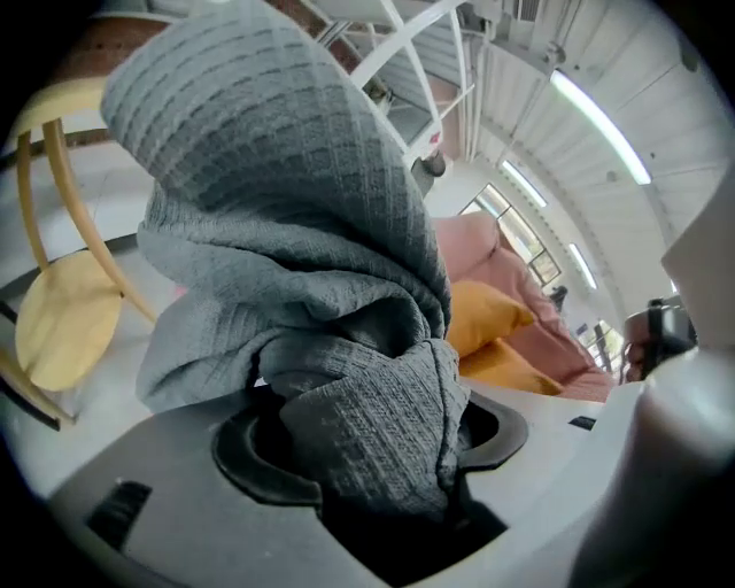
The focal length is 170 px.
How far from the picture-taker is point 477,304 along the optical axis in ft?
0.859

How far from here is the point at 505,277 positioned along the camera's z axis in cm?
37.0

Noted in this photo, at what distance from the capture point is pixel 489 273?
1.316 feet

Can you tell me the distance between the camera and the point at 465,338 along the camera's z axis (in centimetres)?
25.3

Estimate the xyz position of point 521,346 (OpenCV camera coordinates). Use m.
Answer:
(0.340, 0.117, 0.305)

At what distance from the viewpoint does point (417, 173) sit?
1268 millimetres

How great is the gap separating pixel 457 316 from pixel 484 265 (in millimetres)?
259

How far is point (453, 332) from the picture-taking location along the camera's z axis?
25.3 centimetres

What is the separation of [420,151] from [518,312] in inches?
78.41

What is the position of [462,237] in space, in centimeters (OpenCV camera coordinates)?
(24.1, -14.8, 40.8)

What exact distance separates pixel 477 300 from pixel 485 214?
14.01 inches

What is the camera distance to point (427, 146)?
1506mm

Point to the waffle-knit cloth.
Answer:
[300,229]

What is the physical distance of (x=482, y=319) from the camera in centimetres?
25.3
